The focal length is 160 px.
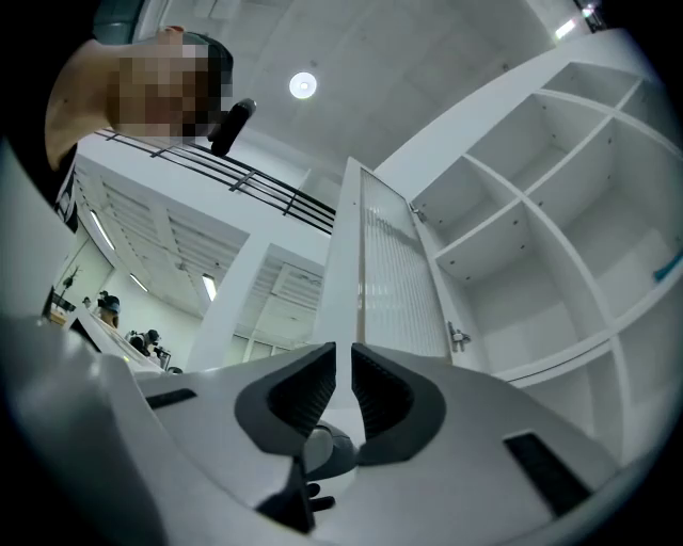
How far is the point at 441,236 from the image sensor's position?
2.021 feet

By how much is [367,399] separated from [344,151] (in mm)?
4170

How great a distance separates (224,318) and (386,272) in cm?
124.3

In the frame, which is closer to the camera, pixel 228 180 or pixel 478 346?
pixel 478 346

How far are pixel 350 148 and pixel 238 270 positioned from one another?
3518 millimetres

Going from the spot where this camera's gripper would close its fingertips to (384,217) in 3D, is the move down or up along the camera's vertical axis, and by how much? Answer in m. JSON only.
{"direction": "up", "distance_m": 0.176}

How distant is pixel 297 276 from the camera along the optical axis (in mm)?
2209

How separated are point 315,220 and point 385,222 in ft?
7.617

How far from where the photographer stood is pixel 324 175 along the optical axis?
3.578 m

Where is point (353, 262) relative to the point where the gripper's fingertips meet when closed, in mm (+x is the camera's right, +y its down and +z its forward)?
(22, -61, 113)

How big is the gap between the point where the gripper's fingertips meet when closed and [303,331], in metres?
4.670

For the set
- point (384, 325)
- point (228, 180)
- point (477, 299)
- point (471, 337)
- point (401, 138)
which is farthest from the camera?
point (401, 138)

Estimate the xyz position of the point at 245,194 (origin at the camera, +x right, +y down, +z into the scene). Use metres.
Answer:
(-1.354, -1.037, 1.944)

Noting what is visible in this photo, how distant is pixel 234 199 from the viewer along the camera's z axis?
148.6cm

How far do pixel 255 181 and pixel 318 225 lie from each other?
47.28 inches

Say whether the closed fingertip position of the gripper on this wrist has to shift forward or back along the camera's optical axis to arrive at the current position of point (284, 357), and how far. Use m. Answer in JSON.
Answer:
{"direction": "back", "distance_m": 0.026}

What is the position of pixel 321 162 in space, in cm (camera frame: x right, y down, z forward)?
(-49.6, -248.2, 336.1)

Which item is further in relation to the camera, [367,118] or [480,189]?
[367,118]

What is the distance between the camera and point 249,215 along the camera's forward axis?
1509 millimetres

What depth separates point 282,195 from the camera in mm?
2393

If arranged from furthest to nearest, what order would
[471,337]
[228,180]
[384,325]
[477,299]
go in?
[228,180] → [477,299] → [471,337] → [384,325]

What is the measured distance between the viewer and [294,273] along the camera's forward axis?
2150 millimetres

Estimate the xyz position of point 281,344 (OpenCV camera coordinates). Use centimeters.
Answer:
(-234.7, 290.1, 558.7)

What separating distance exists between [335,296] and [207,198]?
1.952m

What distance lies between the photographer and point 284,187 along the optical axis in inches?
96.19

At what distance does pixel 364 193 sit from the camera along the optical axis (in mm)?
374

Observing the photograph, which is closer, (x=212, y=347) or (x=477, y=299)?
(x=477, y=299)
